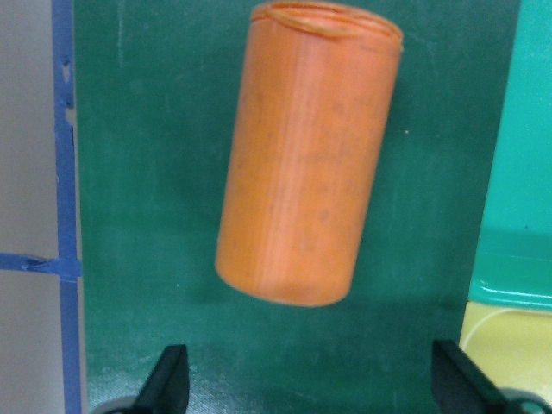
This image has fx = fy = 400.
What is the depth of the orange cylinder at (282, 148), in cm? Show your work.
Real size: about 4.6 cm
Endpoints: (232, 139), (375, 166)
Apparent size = sqrt((375 - 232)^2 + (166 - 139)^2) = 146 px
Depth = focal length * real size / apparent size = 400 * 4.6 / 146 = 12.6 cm
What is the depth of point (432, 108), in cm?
14.2
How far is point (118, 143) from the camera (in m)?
0.141
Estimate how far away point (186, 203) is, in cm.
14.7
